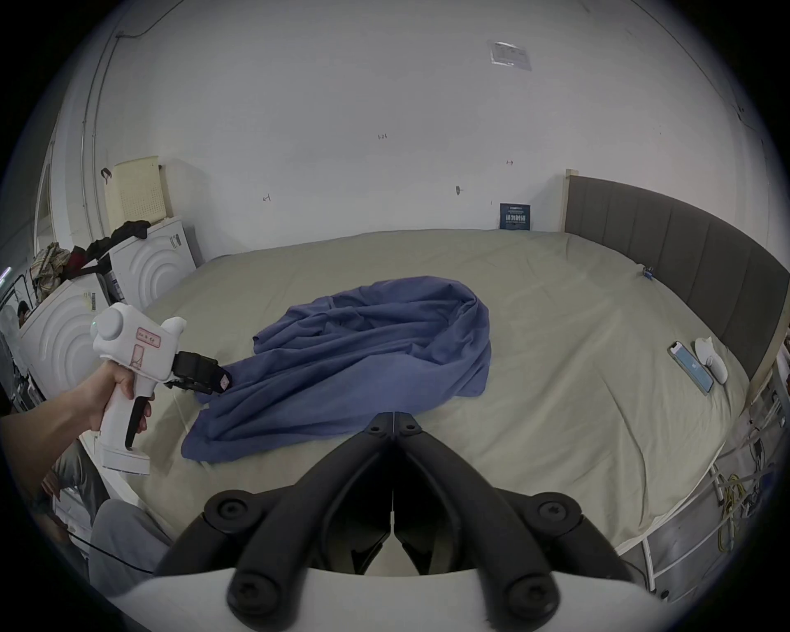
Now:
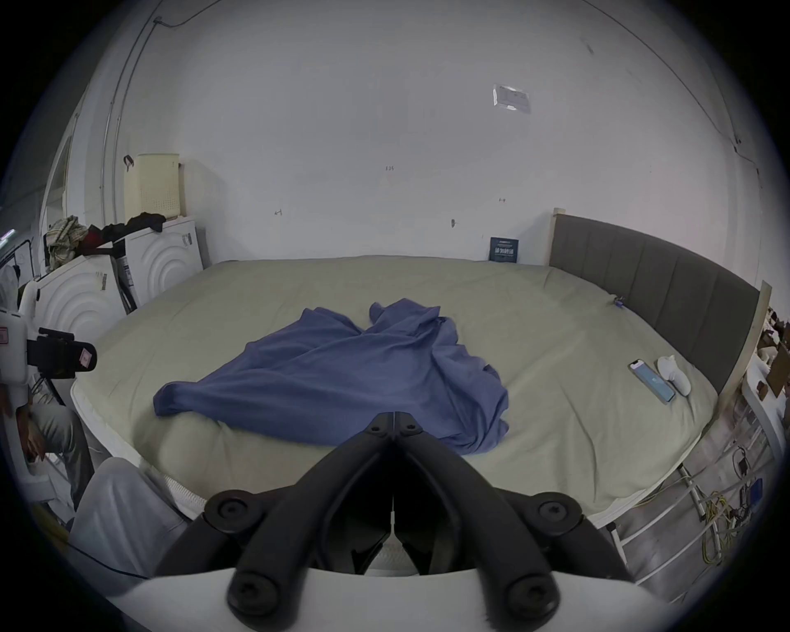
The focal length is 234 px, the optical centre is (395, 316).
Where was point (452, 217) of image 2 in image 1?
[456, 184]
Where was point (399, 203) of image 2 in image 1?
[397, 173]
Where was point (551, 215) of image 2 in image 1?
[563, 177]
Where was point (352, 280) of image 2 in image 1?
[351, 263]
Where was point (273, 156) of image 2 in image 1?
[255, 141]
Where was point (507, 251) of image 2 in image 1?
[519, 217]
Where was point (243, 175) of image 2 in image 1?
[226, 165]
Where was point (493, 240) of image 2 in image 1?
[502, 206]
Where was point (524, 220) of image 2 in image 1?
[534, 184]
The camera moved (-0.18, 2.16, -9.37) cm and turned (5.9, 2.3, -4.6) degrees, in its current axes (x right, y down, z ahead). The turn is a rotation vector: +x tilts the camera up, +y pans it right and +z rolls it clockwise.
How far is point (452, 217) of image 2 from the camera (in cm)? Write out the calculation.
In image 1: (456, 184)
Lens distortion: too large to triangulate
Estimated depth ≈ 114.3 cm
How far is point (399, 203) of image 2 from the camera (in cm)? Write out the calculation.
In image 1: (397, 173)
Lens distortion: too large to triangulate
Estimated depth ≈ 112.1 cm
